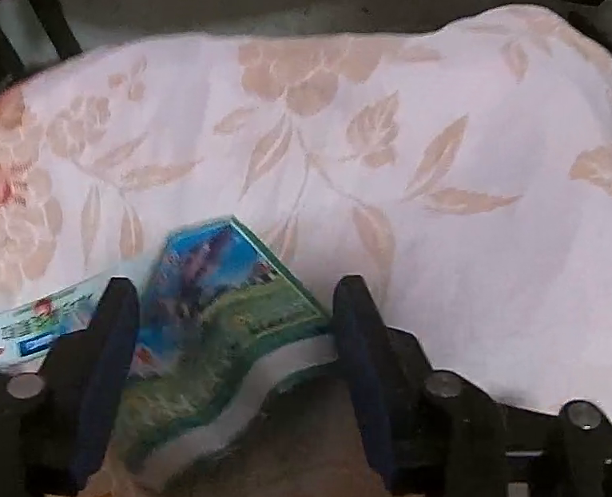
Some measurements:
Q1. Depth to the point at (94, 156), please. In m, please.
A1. It's about 0.181 metres away.

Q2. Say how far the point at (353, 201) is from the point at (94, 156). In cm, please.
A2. Close to 10.8 centimetres.

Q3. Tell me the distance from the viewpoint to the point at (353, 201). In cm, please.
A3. The point at (353, 201) sits about 14.2 centimetres away.

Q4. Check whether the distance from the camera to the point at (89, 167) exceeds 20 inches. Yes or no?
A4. no

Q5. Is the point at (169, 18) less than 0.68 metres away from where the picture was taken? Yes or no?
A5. no

